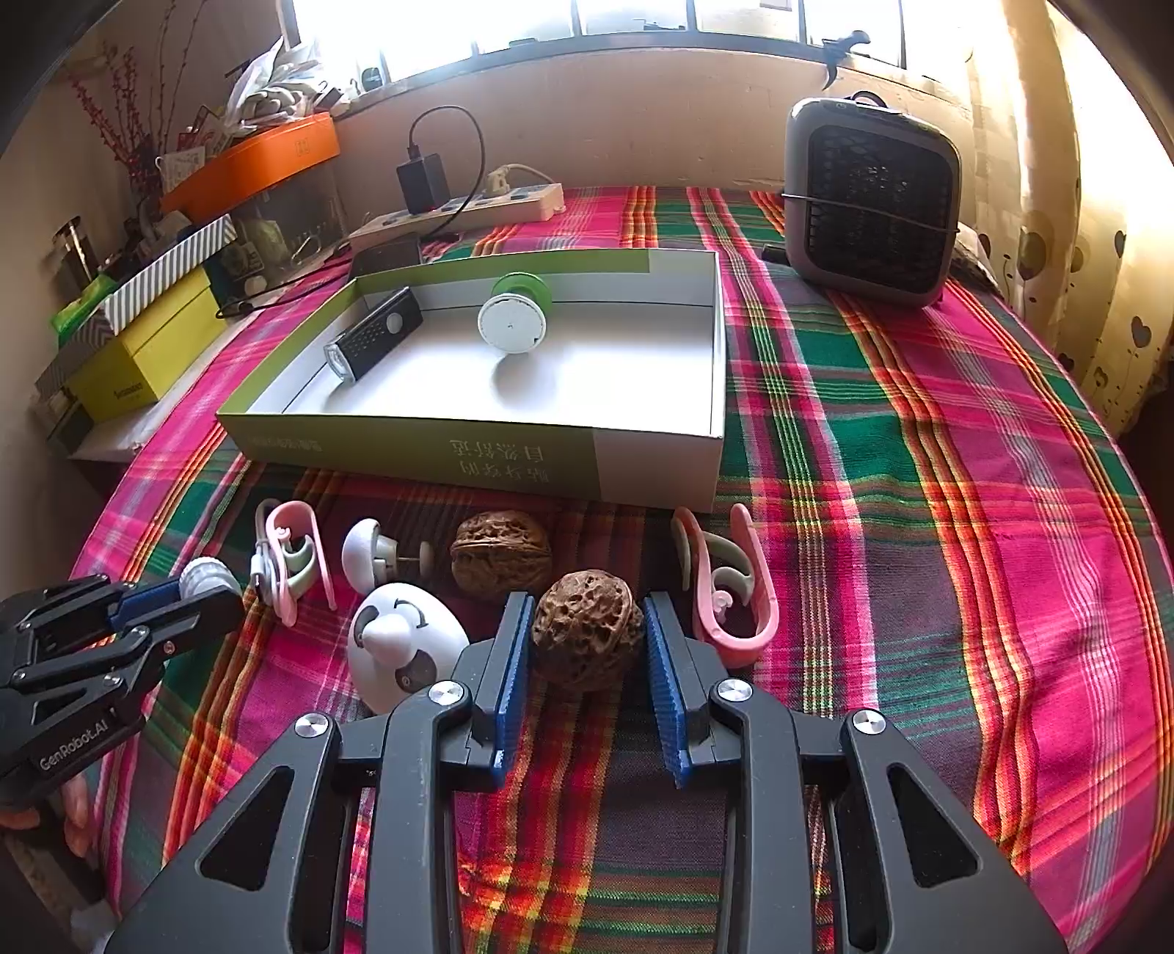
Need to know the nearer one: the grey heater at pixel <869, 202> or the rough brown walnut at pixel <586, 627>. the rough brown walnut
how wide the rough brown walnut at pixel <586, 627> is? 1.1 inches
